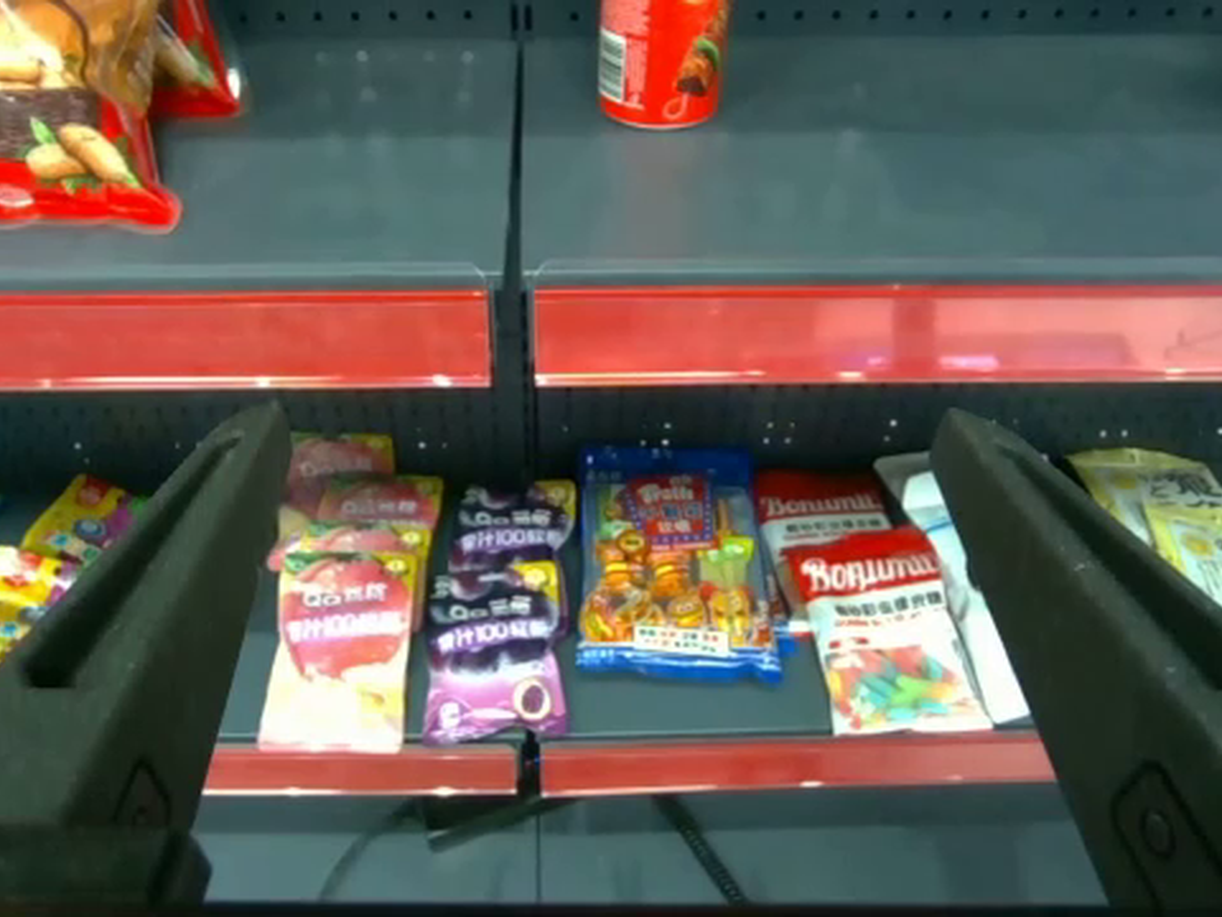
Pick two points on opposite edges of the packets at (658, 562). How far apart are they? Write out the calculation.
True size ≈ 14.9 cm
Edges: (581, 561), (762, 565)
Size in the image = sqrt((762 - 581)^2 + (565 - 561)^2) = 181 px
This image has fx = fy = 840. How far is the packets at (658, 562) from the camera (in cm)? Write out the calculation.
Depth = focal length * true size / size in the image = 840 * 14.9 / 181 = 69.1 cm
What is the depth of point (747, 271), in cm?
33.2
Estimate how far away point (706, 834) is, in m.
0.940
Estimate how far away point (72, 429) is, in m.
0.797
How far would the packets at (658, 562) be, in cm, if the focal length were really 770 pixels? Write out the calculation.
Depth = focal length * true size / size in the image = 770 * 14.9 / 181 = 63.4 cm
